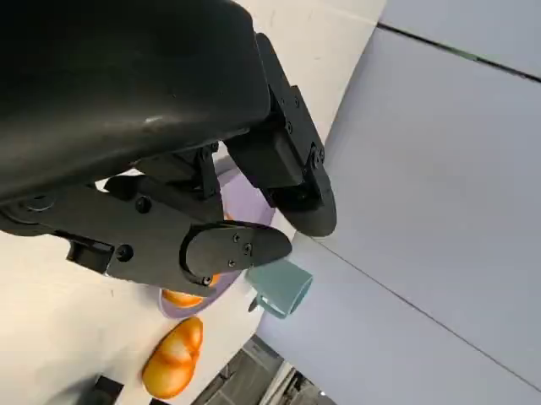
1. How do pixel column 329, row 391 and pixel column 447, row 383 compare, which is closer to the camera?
Pixel column 447, row 383.
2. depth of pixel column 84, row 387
0.324 meters.
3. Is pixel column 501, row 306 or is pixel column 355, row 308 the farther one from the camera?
Pixel column 355, row 308.
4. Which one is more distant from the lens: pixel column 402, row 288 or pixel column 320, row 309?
Pixel column 320, row 309.
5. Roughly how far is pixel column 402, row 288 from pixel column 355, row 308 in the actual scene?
0.117 meters.
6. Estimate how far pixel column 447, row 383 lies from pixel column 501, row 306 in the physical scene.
0.194 meters.
